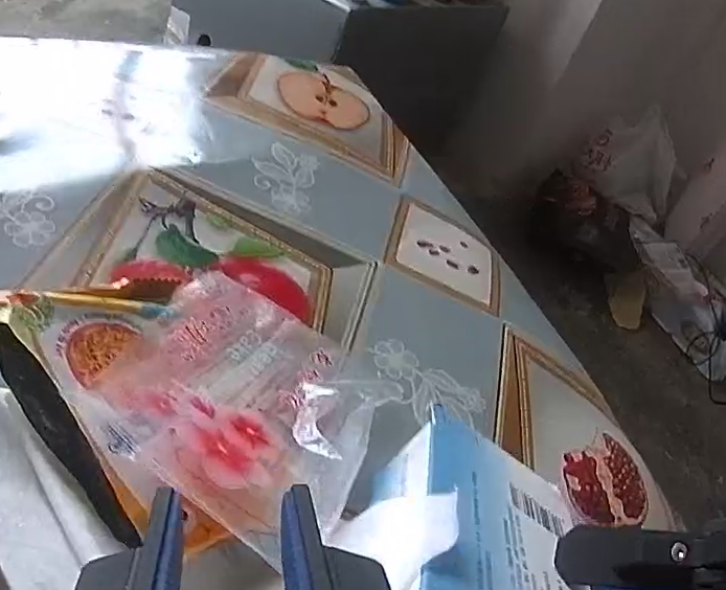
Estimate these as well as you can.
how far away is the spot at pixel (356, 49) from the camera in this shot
Relative to the camera, the spot at pixel (356, 49) sits at a depth of 89.4 centimeters.

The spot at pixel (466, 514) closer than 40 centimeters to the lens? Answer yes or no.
Yes.

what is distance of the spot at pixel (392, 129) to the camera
The spot at pixel (392, 129) has a depth from the camera of 43.4 centimeters.

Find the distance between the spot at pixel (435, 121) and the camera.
The estimated depth of the spot at pixel (435, 121) from the camera is 131.5 centimeters.

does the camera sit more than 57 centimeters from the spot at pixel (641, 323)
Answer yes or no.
Yes.

